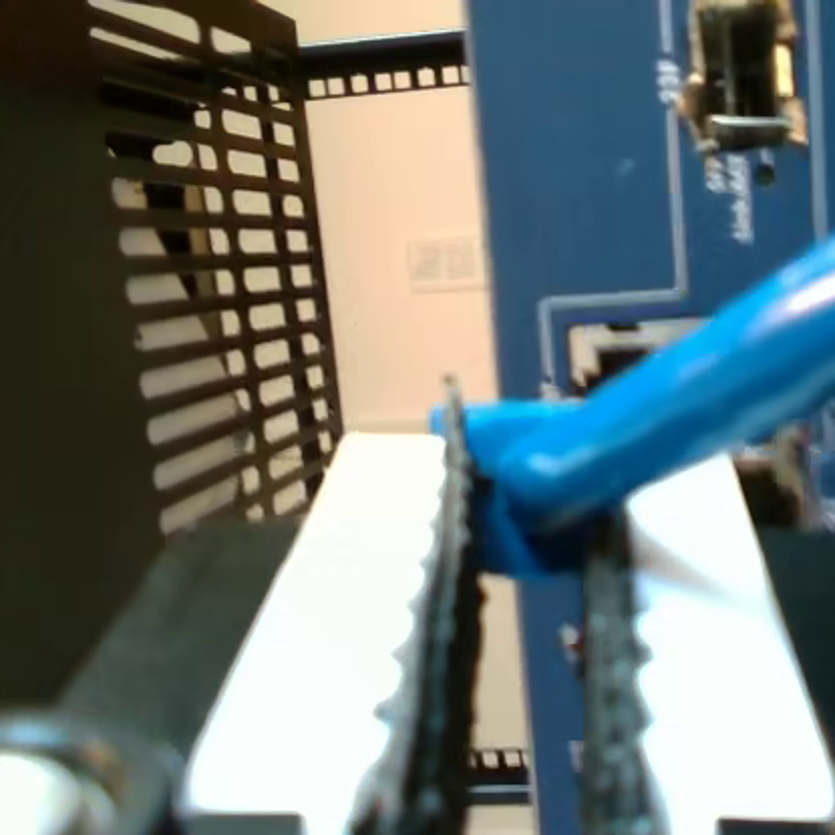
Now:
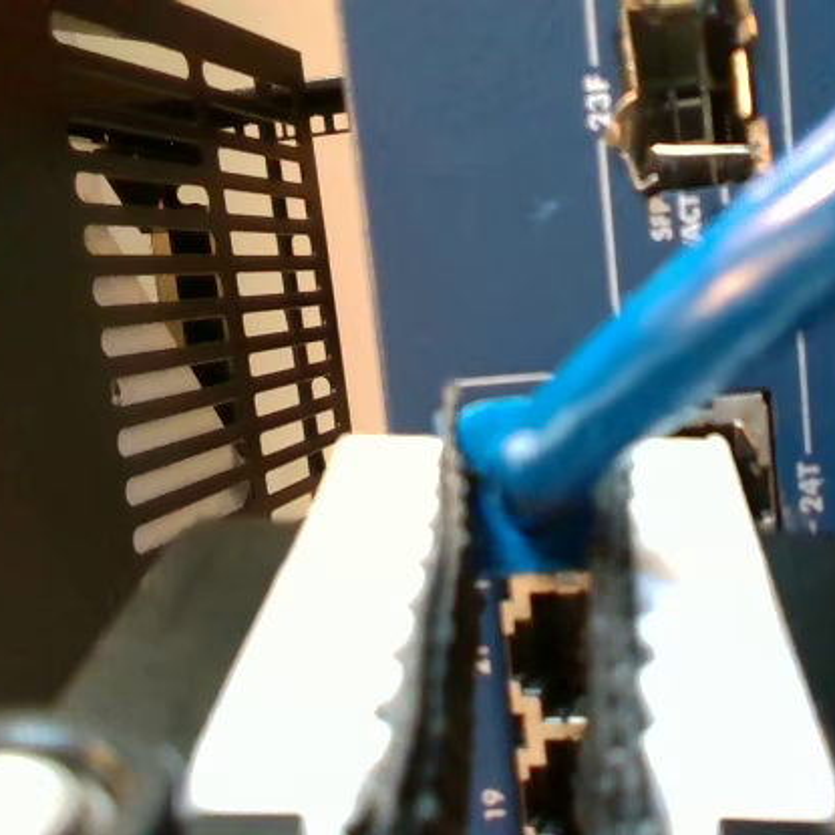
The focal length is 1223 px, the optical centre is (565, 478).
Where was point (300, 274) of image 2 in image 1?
[291, 233]
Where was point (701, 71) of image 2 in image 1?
[749, 59]
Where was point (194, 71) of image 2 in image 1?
[204, 36]
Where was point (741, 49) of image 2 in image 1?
[783, 44]
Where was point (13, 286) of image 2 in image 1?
[51, 235]
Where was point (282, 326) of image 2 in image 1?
[278, 283]
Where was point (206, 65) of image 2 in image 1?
[213, 30]
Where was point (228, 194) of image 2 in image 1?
[231, 154]
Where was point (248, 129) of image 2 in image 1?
[247, 92]
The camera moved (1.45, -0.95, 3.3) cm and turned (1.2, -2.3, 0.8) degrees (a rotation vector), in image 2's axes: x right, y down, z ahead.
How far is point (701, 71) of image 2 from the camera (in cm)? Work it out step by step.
In image 1: (749, 59)
Lens distortion: small
Without the rotation = (749, 59) rotated by (-1.2, 2.3, -0.8) degrees = (792, 82)
Disparity in x = 792 − 701 = 91 px
Pixels from centre = 792 − 565 = 227 px
Depth = (focal length × move right − pixels from centre × move ahead) ÷ disparity = (1223 × 1.45 − 227 × 3.3) ÷ 91 = (1773.35 − 749.1) ÷ 91 = 1024.25 ÷ 91 = 11.3 cm
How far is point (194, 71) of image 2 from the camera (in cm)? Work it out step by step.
In image 1: (204, 36)
Lens distortion: small
Without the rotation = (204, 36) rotated by (-1.2, 2.3, -0.8) degrees = (253, 74)
Disparity in x = 253 − 194 = 59 px
Pixels from centre = 253 − 565 = -312 px
Depth = (focal length × move right − pixels from centre × move ahead) ÷ disparity = (1223 × 1.45 − (-312) × 3.3) ÷ 59 = (1773.35 − (-1029.6)) ÷ 59 = 2802.95 ÷ 59 = 47.5 cm
